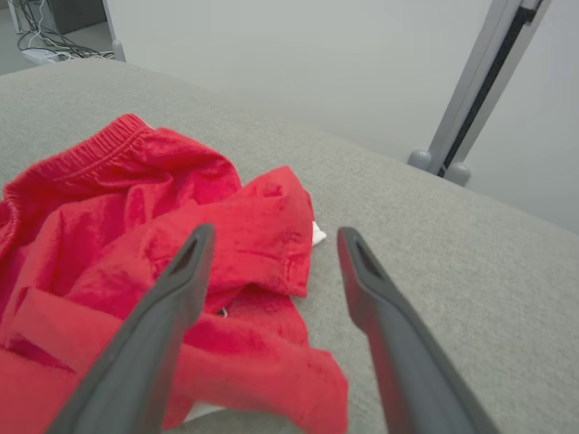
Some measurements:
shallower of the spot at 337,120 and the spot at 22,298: The spot at 22,298.
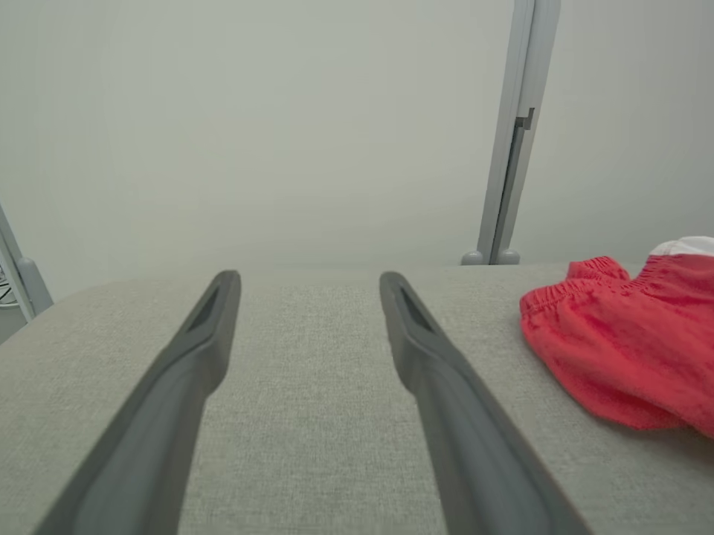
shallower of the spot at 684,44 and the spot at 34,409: The spot at 34,409.
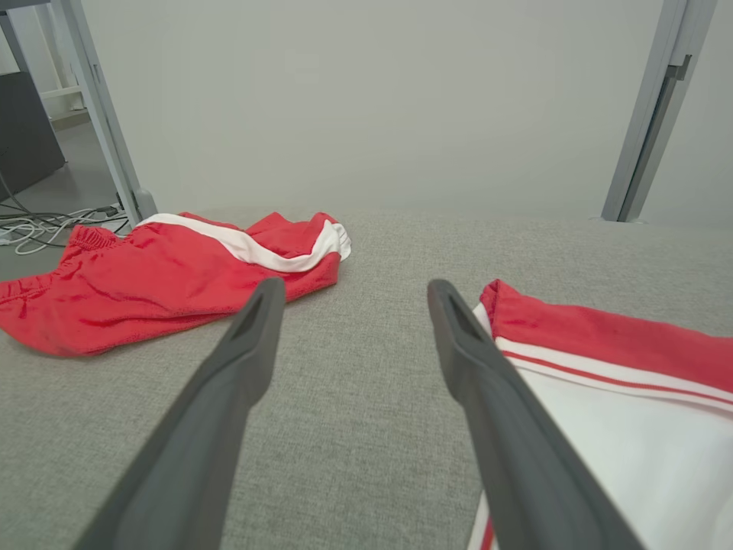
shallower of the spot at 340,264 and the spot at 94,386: The spot at 94,386.
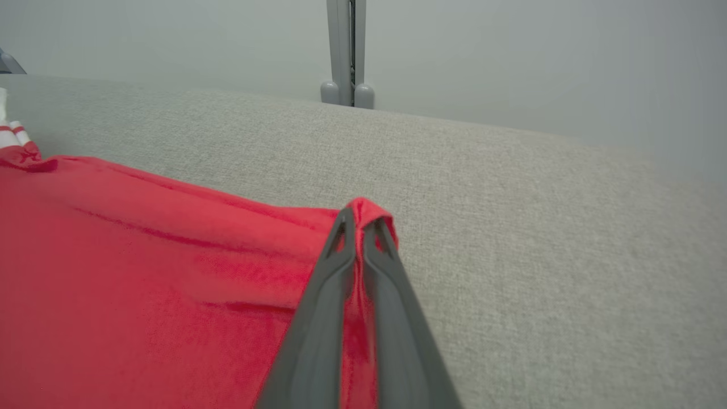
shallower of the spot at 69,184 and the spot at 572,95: The spot at 69,184.
